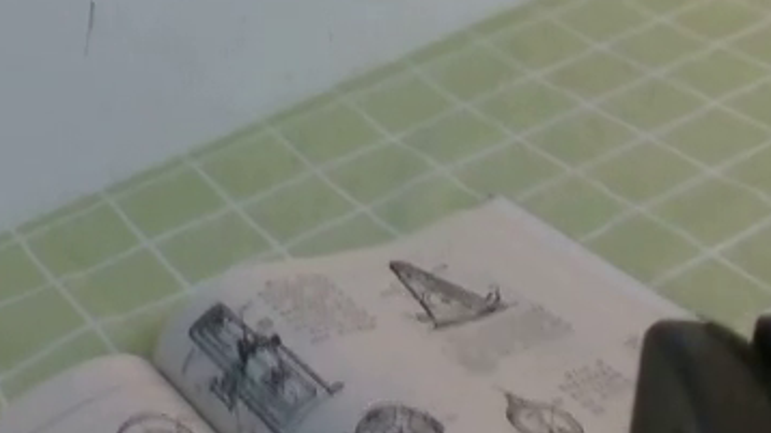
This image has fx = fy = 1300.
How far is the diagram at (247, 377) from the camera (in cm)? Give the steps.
Actual span ≈ 3.2 cm
Edge pixels: (226, 404), (279, 339)
Span in pixels = √((279 - 226)² + (404 - 339)²) = 84 px
Distance from the camera = focal length · actual span / span in pixels = 1300 · 3.2 / 84 = 49.5 cm
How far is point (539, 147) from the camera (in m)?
0.66
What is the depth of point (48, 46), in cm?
62.0
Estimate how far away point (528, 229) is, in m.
0.60
